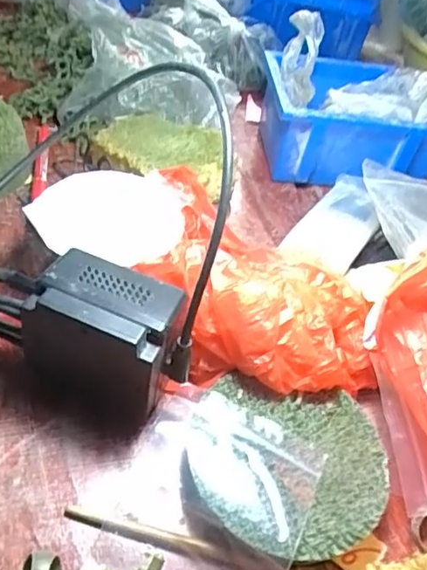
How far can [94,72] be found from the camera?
1.633 ft

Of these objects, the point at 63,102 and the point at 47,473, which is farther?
the point at 63,102

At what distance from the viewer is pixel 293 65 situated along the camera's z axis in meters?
0.53

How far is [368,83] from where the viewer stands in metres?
0.56

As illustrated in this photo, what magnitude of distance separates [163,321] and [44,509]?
4.45 inches

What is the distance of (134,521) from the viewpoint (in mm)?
286

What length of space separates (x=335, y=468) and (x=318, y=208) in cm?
23.3

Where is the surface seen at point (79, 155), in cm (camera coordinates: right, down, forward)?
(-11.7, -11.3, 47.7)

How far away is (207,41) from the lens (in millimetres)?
623

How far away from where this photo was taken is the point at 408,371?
302 millimetres

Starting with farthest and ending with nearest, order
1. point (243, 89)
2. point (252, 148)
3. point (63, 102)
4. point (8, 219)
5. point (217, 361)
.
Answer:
point (243, 89), point (252, 148), point (63, 102), point (8, 219), point (217, 361)

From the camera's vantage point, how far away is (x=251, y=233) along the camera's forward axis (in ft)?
1.55

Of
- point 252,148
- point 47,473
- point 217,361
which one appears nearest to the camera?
point 47,473

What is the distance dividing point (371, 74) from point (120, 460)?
0.46 meters

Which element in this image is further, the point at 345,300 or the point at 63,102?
the point at 63,102

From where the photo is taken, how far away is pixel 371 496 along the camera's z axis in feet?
0.97

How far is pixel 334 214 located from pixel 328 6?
0.37 metres

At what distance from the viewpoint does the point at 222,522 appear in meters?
0.28

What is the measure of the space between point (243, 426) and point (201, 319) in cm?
6.5

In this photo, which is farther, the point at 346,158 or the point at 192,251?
the point at 346,158

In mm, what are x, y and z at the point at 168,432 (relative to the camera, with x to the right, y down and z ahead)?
(-25, 82, 310)

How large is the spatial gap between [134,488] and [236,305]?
4.41 inches

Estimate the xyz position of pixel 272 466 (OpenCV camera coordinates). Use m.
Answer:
(0.031, 0.096, 0.297)
